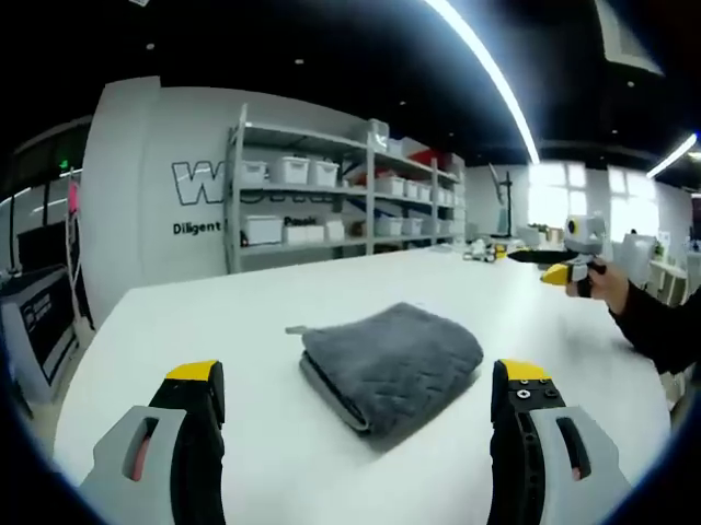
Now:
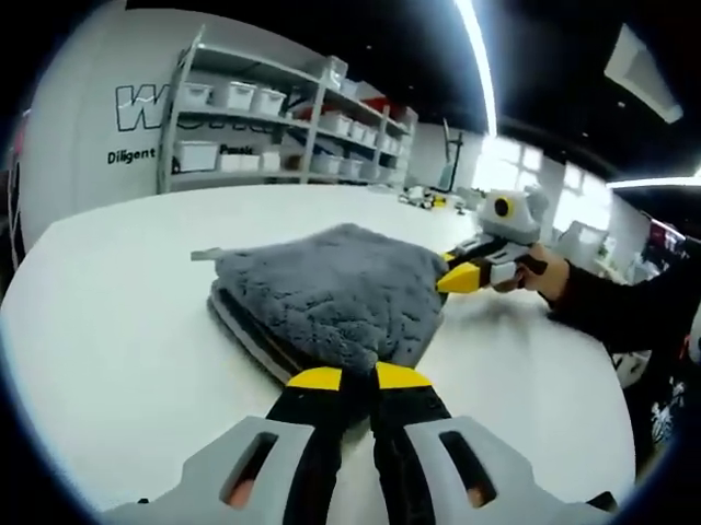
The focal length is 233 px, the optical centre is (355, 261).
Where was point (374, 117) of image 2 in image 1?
[424, 172]
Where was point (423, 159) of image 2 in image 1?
[478, 204]
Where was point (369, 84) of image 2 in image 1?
[412, 139]
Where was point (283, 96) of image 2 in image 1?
[336, 167]
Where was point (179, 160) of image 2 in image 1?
[246, 233]
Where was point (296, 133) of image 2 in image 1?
[354, 200]
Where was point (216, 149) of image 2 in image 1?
[280, 222]
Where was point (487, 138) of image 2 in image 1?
[532, 167]
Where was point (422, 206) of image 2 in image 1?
[485, 260]
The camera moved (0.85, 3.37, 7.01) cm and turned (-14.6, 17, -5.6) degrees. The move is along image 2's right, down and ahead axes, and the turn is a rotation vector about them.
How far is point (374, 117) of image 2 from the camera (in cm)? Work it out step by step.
Match in image 1: (424, 172)
Lens distortion: too large to triangulate
Depth by eye ≈ 322.3 cm
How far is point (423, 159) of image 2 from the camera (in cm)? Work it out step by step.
Match in image 1: (478, 204)
Lens distortion: too large to triangulate
Depth by eye ≈ 523.5 cm
